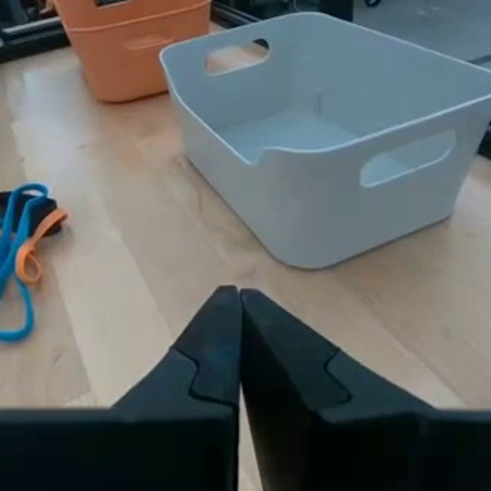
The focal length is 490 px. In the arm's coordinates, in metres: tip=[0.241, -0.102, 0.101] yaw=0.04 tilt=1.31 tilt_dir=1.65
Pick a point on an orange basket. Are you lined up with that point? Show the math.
Orange basket: at (121, 35)
Where the gripper would land if lowered vertically: below the picture
Error right in the picture ~ -0.082 m
Error up in the picture ~ 0.379 m
Picture right, in the arm's axes = (cos(yaw), sin(yaw)) = (cos(0.04), sin(0.04)) = (0.999, 0.040)
Picture up, in the arm's axes = (-sin(yaw), cos(yaw)) = (-0.040, 0.999)
Move = error right * picture right + error up * picture up = -0.082 * (0.999, 0.040) + 0.379 * (-0.040, 0.999) = (-0.097, 0.375) m
New position = tip + move = (0.241, -0.102) + (-0.097, 0.375) = (0.144, 0.273) m
Length of the move = sqrt((-0.097)**2 + 0.375**2) = 0.387 m
Lined up (within 0.02 m)? 0.387 >= 0.02, so no
